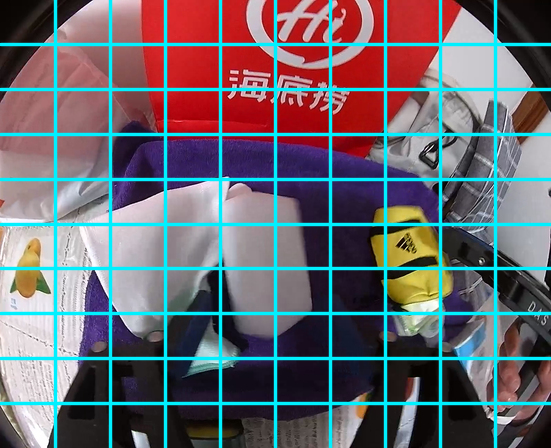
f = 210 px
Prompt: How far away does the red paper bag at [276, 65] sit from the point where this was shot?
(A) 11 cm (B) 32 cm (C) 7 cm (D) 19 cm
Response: (A)

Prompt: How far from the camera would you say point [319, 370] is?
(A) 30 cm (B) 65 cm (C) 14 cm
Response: (C)

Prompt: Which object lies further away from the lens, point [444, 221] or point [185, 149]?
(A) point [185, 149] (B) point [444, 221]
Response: (B)

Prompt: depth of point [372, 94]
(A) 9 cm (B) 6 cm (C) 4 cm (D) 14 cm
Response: (D)

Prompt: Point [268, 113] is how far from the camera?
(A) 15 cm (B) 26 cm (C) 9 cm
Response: (A)

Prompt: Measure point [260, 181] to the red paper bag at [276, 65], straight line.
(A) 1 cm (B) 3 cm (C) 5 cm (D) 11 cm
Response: (D)

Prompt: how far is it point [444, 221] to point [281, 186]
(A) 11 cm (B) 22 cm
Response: (B)

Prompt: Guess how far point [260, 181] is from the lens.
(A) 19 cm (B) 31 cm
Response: (A)

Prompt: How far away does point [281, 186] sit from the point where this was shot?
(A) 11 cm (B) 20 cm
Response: (B)

